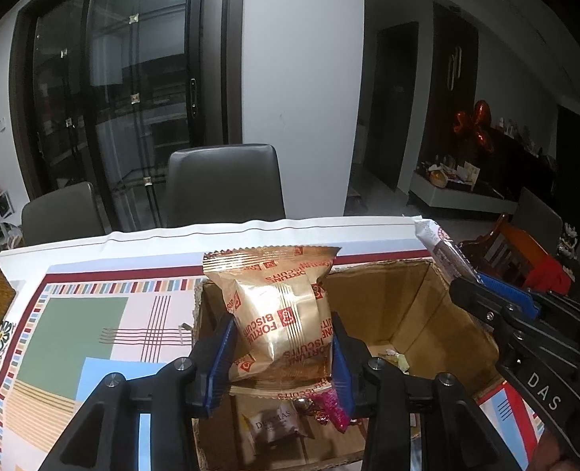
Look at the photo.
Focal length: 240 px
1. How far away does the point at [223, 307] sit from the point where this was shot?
197 millimeters
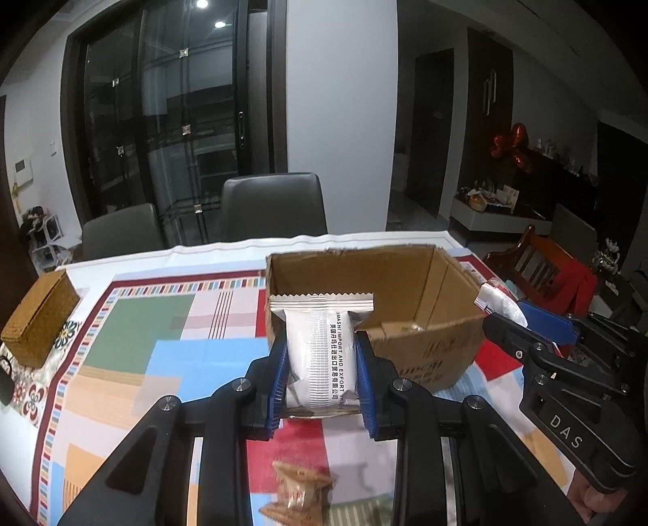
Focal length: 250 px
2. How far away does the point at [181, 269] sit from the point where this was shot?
538 millimeters
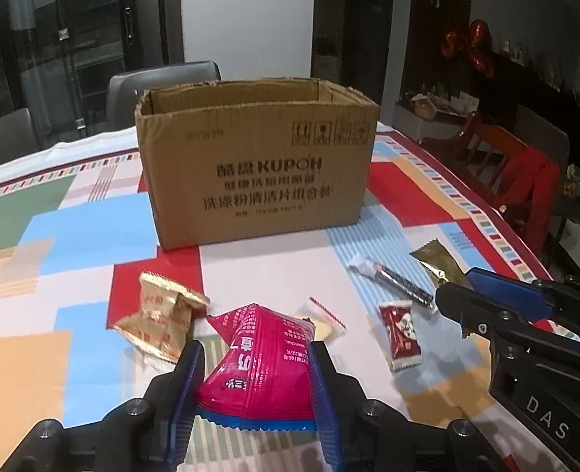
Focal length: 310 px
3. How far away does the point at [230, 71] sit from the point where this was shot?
1283 millimeters
